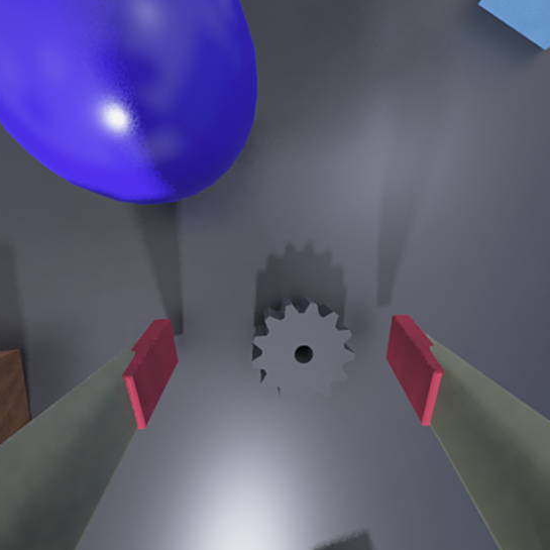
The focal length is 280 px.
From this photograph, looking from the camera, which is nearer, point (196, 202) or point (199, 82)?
point (199, 82)

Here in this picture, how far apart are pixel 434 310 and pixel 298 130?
3.76 inches

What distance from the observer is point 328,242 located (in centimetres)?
11.7

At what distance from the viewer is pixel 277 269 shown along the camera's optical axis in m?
0.116

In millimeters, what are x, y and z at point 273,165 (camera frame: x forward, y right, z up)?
(113, 0, 45)

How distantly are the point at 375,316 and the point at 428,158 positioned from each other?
0.070m

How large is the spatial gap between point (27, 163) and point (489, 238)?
0.625 feet

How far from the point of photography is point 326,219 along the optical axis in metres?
0.116

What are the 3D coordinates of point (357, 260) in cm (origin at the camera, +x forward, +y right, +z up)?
(11.8, 3.5, 0.6)

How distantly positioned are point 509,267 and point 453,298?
28 millimetres

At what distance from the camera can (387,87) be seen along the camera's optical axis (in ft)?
0.371

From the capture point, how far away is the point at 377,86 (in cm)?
11.3

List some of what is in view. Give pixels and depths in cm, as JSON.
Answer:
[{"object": "ball", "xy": [126, 87], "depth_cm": 5.1}, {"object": "gear", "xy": [307, 361], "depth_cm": 10.4}]

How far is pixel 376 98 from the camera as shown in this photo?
0.372 feet

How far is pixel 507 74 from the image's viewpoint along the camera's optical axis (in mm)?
116

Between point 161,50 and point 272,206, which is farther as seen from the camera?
point 272,206

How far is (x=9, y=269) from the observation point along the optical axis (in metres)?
0.110
